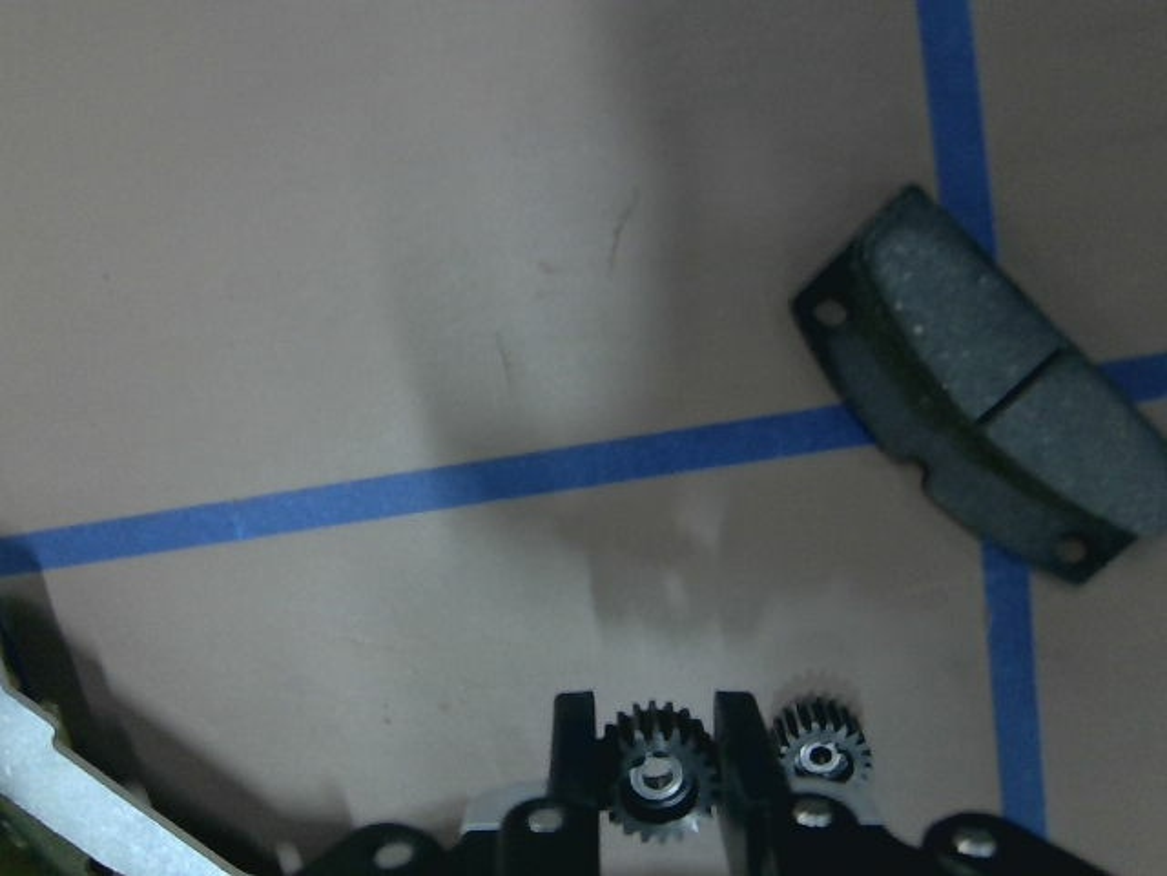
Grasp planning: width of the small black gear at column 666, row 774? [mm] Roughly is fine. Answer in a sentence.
The small black gear at column 666, row 774 measures 16 mm across.
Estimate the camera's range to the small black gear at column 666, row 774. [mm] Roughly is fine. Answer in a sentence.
The z-distance from the camera to the small black gear at column 666, row 774 is 134 mm.
